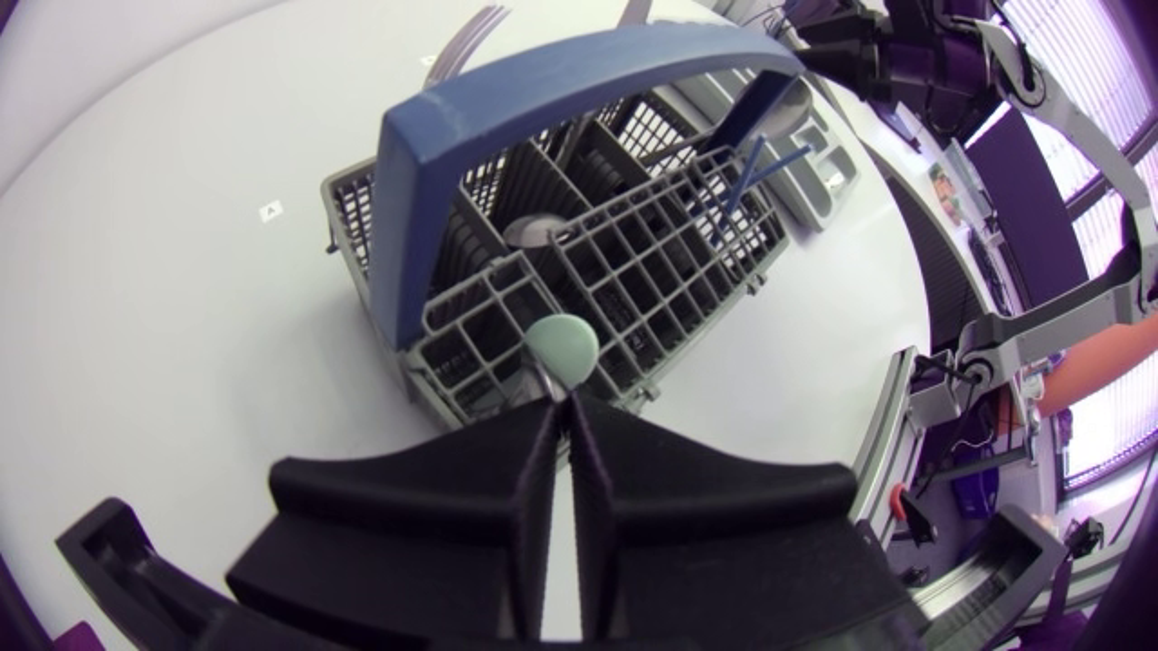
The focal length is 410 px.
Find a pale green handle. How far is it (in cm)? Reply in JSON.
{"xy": [565, 344], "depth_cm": 11.8}
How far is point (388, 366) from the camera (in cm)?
23.9
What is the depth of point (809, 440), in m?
0.319
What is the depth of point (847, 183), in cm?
51.4
